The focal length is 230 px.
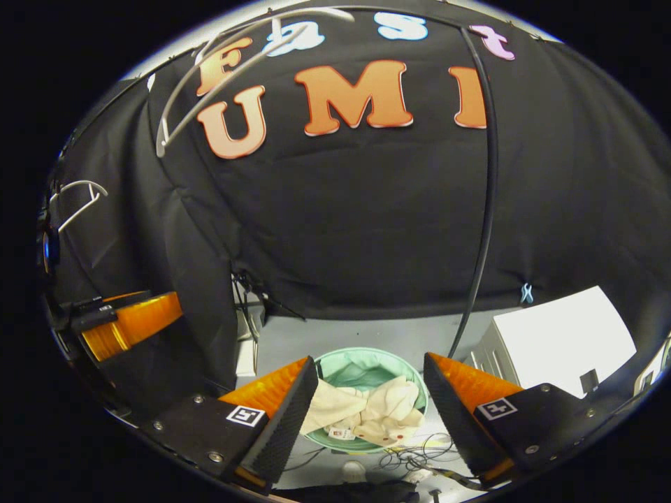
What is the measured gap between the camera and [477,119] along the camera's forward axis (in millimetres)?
551

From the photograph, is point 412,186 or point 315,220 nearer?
point 412,186

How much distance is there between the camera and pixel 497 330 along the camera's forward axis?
469mm

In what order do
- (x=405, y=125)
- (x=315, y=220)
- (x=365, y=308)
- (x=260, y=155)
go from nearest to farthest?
(x=405, y=125) → (x=260, y=155) → (x=315, y=220) → (x=365, y=308)

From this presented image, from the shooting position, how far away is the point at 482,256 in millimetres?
379

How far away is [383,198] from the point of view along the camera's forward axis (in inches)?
32.08

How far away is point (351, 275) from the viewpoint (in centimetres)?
108.5

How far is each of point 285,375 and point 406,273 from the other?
0.98 metres

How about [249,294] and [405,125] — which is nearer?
[405,125]

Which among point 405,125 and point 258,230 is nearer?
point 405,125

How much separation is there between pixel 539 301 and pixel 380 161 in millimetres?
1324

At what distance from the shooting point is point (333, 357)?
0.65 meters

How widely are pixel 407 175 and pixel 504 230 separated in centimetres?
56.1

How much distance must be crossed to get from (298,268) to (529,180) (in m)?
1.20

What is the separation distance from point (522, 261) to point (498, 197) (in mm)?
475

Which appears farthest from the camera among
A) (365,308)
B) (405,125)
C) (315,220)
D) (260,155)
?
(365,308)

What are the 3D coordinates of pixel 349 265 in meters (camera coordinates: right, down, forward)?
(0.064, 0.073, 1.045)

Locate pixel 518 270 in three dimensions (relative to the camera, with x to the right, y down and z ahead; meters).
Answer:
(1.000, 0.115, 0.911)

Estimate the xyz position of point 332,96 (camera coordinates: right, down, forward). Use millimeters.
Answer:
(-33, -605, 586)

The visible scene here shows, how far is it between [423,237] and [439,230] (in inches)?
2.98

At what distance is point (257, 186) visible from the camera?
84.2 centimetres

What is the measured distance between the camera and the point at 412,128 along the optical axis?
0.63m

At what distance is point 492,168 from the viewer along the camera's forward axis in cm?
27.9
